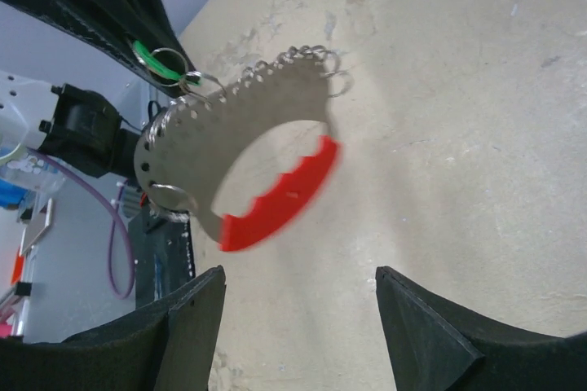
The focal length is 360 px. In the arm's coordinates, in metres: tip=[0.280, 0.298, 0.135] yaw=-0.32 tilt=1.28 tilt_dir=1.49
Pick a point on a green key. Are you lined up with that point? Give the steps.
Green key: pixel (148, 59)
Going straight down, the gripper lands at: (413, 317)
Gap right in the picture ≈ -0.035 m
Gap up in the picture ≈ 0.098 m
Picture right, in the arm's axes = (cos(yaw), sin(yaw)) = (cos(-0.32), sin(-0.32)) = (0.949, -0.315)
Picture up, in the arm's axes = (-sin(yaw), cos(yaw)) = (0.315, 0.949)
Move = gap right * picture right + gap up * picture up = -0.035 * (0.949, -0.315) + 0.098 * (0.315, 0.949) = (-0.002, 0.104) m
Target = tip + move = (0.280, 0.298) + (-0.002, 0.104) = (0.278, 0.402) m
Distance to move = sqrt((-0.002)^2 + 0.104^2) = 0.104 m
Lined up (within 0.02 m)? 0.104 >= 0.02, so no
